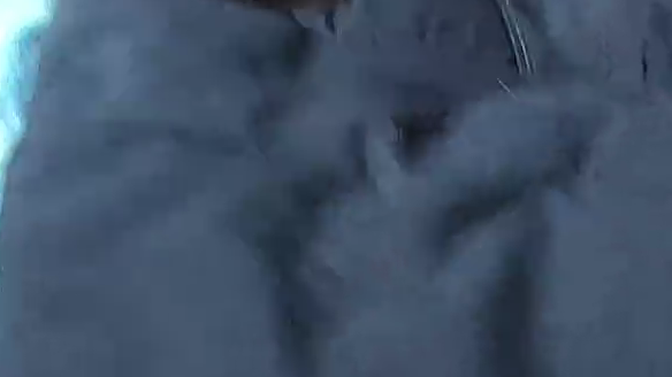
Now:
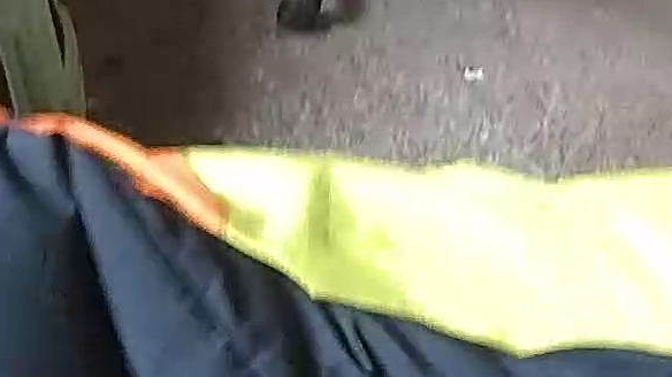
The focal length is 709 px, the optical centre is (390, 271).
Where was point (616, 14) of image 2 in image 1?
hidden
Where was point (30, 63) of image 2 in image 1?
hidden
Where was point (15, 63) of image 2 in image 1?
hidden
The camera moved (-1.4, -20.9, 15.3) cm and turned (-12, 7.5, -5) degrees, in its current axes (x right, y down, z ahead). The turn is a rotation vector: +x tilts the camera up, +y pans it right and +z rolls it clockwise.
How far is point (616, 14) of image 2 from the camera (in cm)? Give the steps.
Same point in image 1: hidden, so can't triangulate
Depth by eye ~ 122.8 cm
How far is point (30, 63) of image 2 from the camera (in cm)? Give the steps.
Same point in image 1: hidden, so can't triangulate
Depth by eye ~ 59.6 cm
